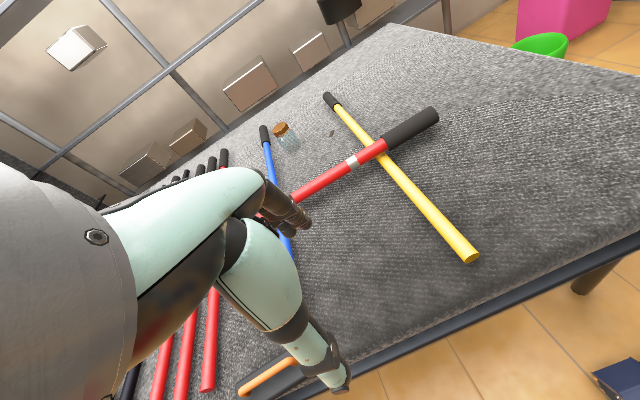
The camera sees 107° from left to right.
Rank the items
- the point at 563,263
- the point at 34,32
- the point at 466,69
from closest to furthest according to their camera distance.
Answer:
1. the point at 563,263
2. the point at 466,69
3. the point at 34,32

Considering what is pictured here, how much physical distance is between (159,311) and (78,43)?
1.874m

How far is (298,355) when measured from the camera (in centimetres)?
11.1

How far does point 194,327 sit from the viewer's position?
56.4 centimetres

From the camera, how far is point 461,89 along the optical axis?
0.632 meters

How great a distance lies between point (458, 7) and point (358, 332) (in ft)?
8.832

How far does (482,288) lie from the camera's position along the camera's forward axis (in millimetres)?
358

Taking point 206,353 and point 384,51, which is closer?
point 206,353

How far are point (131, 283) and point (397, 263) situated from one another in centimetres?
44.1

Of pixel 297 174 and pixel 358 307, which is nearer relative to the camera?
pixel 358 307

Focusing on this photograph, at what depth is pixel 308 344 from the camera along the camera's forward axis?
0.108 m

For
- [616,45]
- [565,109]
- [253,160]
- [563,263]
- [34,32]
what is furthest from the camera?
[34,32]

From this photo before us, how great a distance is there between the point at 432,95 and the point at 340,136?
0.284 m

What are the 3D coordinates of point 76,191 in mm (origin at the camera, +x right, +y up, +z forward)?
(-1681, 59, 1644)

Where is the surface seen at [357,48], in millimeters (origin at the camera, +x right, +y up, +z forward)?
(179, 722, 1134)

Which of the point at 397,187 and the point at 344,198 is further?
the point at 344,198

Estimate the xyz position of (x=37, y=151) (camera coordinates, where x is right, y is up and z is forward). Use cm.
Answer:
(-225.5, 38.7, 190.0)

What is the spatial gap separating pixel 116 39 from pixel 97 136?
2.602ft

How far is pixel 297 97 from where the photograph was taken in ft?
3.692

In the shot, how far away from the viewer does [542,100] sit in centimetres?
49.7

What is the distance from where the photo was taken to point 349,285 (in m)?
0.457

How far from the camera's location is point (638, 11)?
138.1 centimetres

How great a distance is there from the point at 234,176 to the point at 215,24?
2.116 m
